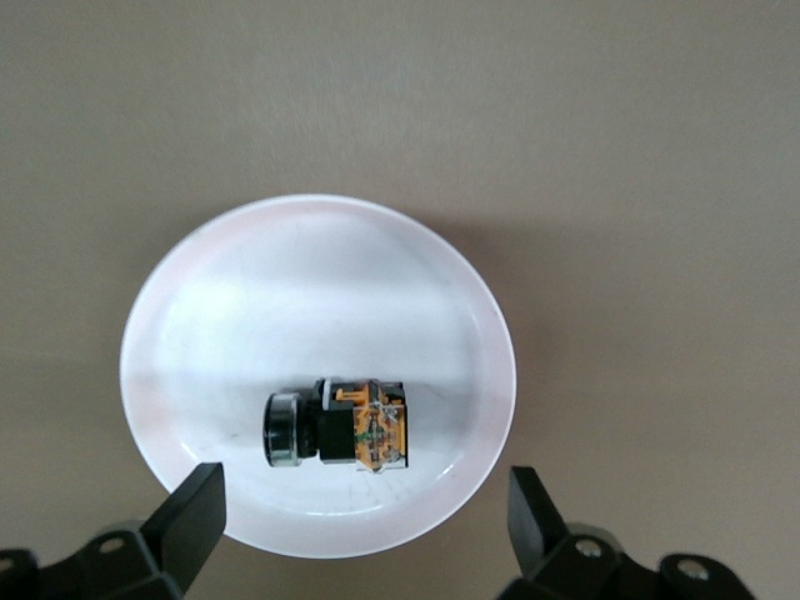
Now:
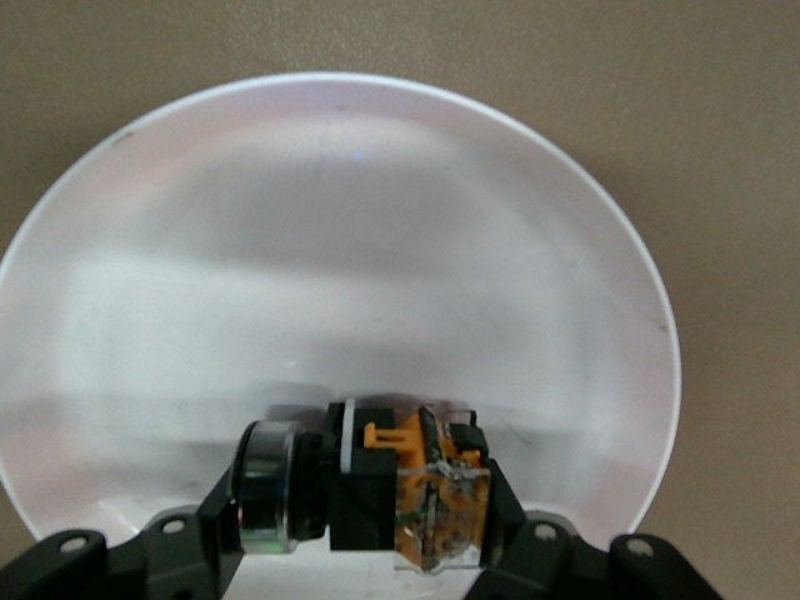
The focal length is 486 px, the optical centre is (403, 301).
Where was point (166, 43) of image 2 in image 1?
[214, 182]
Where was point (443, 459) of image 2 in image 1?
[378, 401]
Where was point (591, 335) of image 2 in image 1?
[466, 323]
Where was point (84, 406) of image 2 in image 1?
[171, 386]
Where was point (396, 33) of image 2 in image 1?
[334, 167]
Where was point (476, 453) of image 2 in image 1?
[399, 400]
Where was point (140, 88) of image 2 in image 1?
[200, 206]
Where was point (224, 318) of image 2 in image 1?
[250, 328]
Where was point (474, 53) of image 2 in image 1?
[377, 173]
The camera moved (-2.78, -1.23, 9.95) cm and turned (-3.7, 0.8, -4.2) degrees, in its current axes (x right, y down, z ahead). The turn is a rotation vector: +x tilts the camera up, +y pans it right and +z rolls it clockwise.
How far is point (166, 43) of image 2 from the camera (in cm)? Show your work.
In image 1: (214, 182)
Lens distortion: small
With the camera's turn undone = (214, 182) rotated by (3.7, -0.8, 4.2) degrees = (213, 133)
Parallax in y = 133 - 43 = 90 px
Pixels from centre = 133 - 301 = -168 px
Depth = (focal length * move down - pixels from centre * move ahead) / parallax = (486 * (-1.23) - (-168) * 9.95) / 90 = (-597.78 - (-1671.6)) / 90 = 1073.82 / 90 = 11.9 cm
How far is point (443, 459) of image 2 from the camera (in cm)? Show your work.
In image 1: (378, 401)
Lens distortion: small
With the camera's turn undone = (378, 401) rotated by (3.7, -0.8, 4.2) degrees = (365, 366)
Parallax in y = 366 - 459 = -93 px
Pixels from centre = 366 - 301 = 65 px
Depth = (focal length * move down - pixels from centre * move ahead) / parallax = (486 * (-1.23) - 65 * 9.95) / (-93) = (-597.78 - 646.75) / (-93) = -1244.53 / (-93) = 13.4 cm
